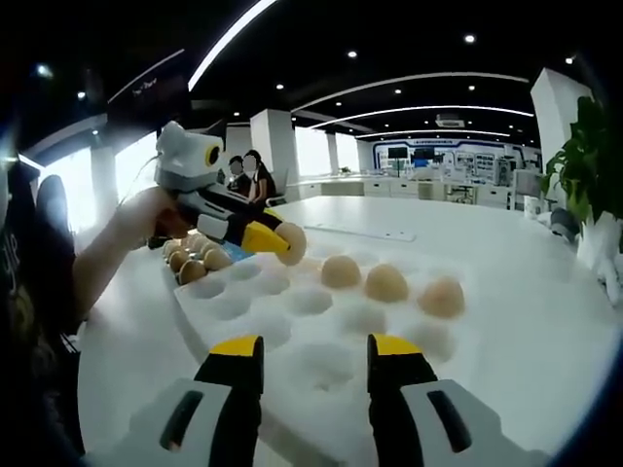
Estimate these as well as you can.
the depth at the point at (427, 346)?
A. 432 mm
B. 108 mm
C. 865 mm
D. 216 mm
B
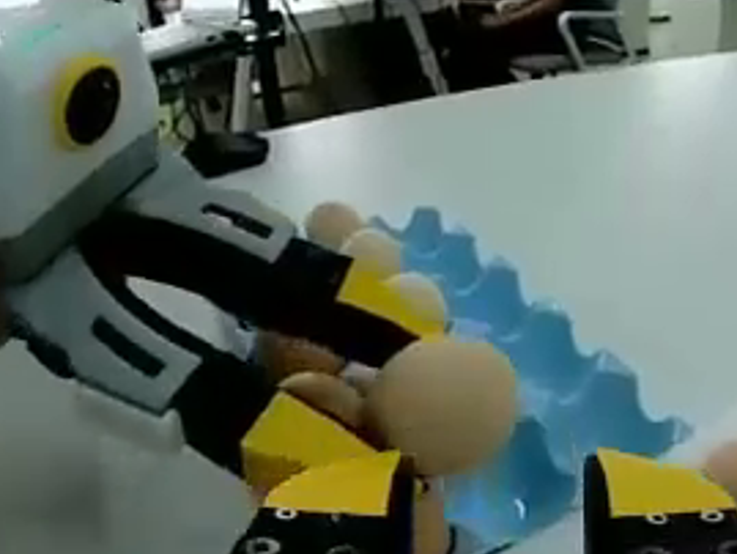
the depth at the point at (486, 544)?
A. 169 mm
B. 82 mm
A
